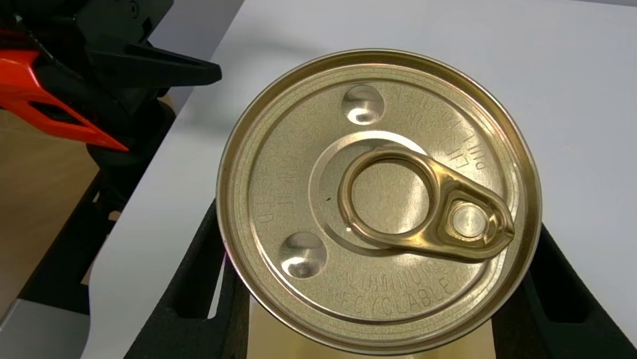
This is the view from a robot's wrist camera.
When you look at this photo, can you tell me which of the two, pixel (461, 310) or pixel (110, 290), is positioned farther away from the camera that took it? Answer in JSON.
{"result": "pixel (110, 290)"}
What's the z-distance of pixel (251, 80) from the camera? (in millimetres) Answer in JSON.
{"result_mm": 406}
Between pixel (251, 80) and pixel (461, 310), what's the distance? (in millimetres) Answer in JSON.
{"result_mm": 354}
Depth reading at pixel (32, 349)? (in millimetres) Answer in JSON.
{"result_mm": 359}
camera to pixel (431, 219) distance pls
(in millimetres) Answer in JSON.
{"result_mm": 89}
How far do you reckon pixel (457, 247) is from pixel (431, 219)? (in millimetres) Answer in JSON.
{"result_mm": 8}
